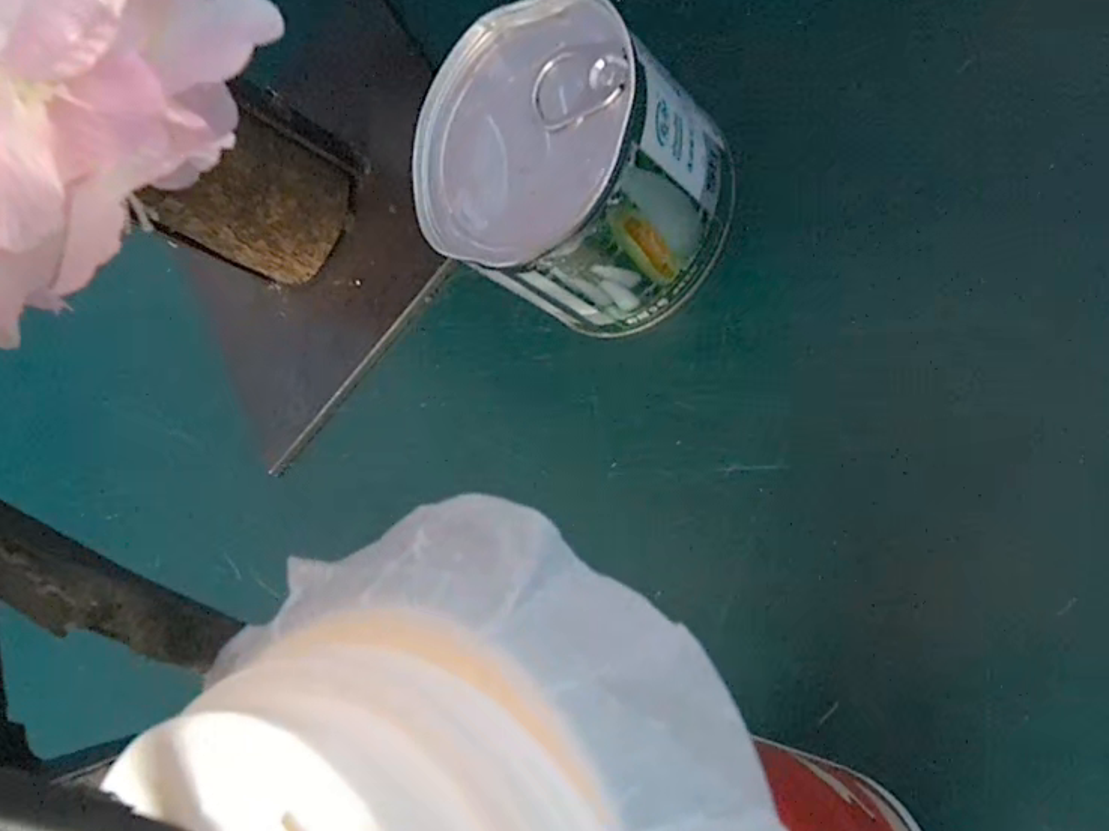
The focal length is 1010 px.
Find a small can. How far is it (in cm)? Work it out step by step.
Location: (567, 155)
Opposite edges: (438, 75), (724, 240)
Apparent span = sqrt((724 - 438)^2 + (240 - 75)^2) = 330 px
Real span: about 9.7 cm
Distance from the camera = focal length * real span / apparent span = 1010 * 9.7 / 330 = 29.7 cm
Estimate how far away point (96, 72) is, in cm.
15.3
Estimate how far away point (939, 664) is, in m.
0.255
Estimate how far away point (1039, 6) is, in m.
0.263
